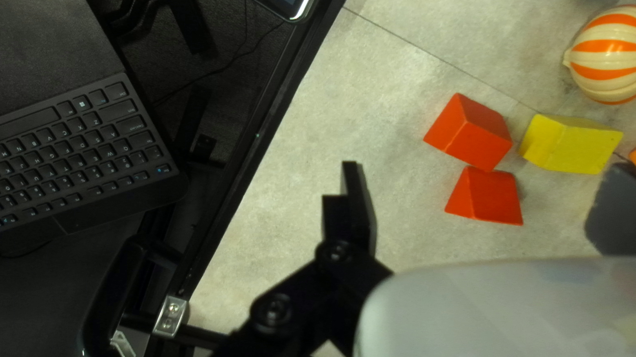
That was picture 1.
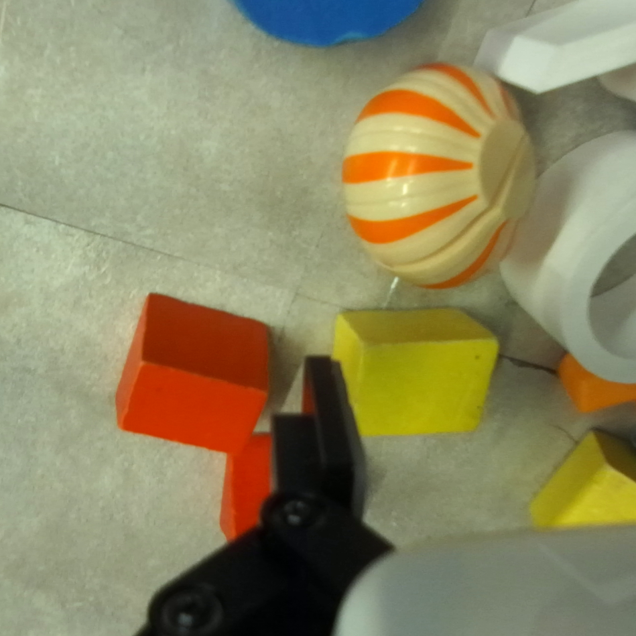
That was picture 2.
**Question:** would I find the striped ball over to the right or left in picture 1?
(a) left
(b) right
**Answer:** (b) right

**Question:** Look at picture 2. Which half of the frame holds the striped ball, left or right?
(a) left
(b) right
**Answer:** (b) right

